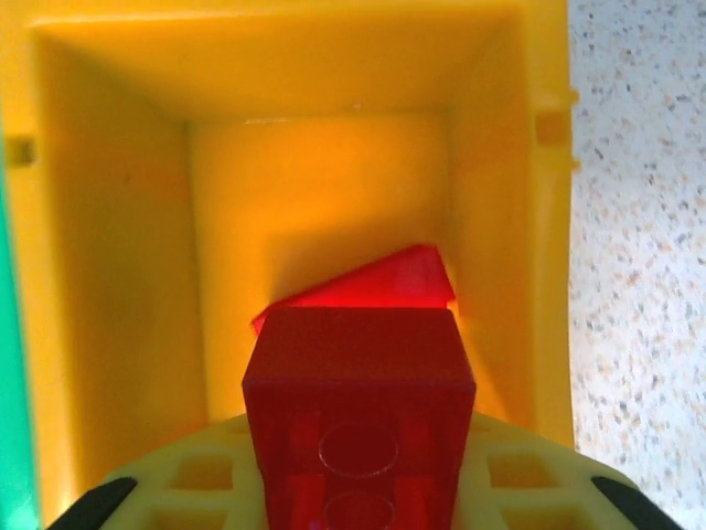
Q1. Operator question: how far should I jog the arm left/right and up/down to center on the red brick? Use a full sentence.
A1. Relative to where the gripper currently aims, the red brick lies 0.1cm to the left and 3.3cm up.

